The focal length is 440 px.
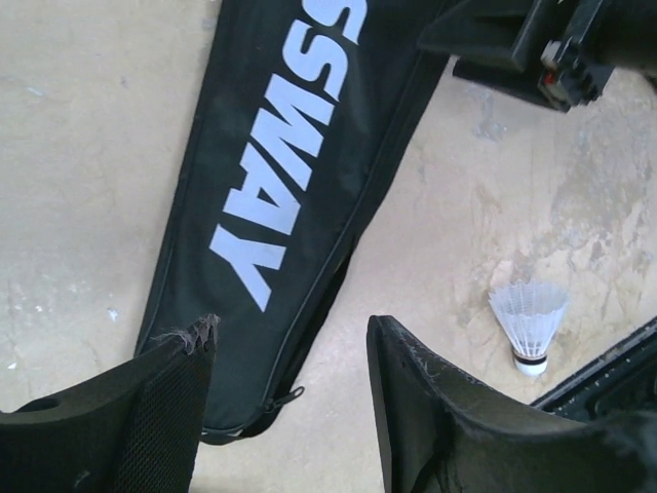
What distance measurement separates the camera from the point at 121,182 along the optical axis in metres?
0.293

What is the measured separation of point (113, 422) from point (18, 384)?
10.22 inches

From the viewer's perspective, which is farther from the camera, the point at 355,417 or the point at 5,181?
the point at 355,417

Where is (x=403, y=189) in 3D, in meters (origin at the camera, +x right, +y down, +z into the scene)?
(0.062, -0.047, 0.365)

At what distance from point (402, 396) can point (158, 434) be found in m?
0.054

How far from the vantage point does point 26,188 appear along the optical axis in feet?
0.899

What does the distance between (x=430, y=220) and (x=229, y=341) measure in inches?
7.58

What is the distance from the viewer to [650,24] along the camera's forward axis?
0.724ft

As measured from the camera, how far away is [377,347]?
0.143m

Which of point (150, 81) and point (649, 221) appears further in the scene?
point (649, 221)

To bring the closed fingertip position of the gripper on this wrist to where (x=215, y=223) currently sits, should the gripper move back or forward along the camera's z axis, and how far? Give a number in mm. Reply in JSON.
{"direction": "forward", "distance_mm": 142}

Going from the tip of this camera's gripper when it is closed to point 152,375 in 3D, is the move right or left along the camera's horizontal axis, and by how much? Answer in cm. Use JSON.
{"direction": "left", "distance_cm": 2.8}

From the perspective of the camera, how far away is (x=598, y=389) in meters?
0.426

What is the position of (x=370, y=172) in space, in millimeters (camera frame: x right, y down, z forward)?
(31, -55, 330)

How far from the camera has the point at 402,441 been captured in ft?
0.331

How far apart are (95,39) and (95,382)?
0.930ft

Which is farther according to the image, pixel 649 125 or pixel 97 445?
pixel 649 125

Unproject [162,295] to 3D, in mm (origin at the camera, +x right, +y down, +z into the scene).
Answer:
(-108, 32, 286)

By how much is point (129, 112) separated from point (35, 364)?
173 mm

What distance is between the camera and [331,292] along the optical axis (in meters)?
0.321

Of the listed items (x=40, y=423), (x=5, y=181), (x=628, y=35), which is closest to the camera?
(x=40, y=423)

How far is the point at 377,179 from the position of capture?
33.8 cm

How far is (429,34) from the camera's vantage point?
11.19 inches

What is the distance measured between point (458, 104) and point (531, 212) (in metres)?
0.121

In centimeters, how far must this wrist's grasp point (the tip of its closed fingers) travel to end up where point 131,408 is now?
7.6

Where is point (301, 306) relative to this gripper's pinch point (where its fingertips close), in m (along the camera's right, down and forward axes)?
(-0.010, 0.015, 0.158)

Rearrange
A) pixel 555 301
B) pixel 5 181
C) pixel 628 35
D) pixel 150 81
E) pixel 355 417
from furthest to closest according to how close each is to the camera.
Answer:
pixel 555 301 → pixel 355 417 → pixel 150 81 → pixel 5 181 → pixel 628 35
